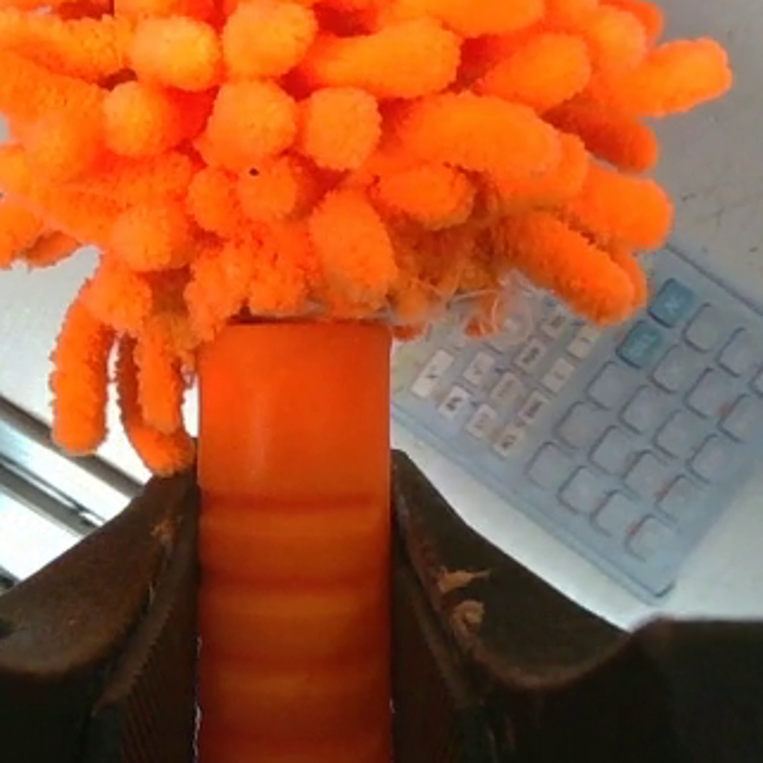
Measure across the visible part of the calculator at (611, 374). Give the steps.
True span ≈ 7.8 cm
Opposite edges: (516, 505), (695, 259)
Span in the image = √((695 - 516)² + (505 - 259)²) = 304 px
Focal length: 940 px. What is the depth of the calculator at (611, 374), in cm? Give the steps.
Distance = focal length · true span / span in the image = 940 · 7.8 / 304 = 24.1 cm
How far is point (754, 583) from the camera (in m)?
0.254
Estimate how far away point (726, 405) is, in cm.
23.8
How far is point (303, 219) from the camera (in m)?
0.105
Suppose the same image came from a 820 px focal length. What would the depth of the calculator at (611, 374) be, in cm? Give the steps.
Distance = focal length · true span / span in the image = 820 · 7.8 / 304 = 21.0 cm
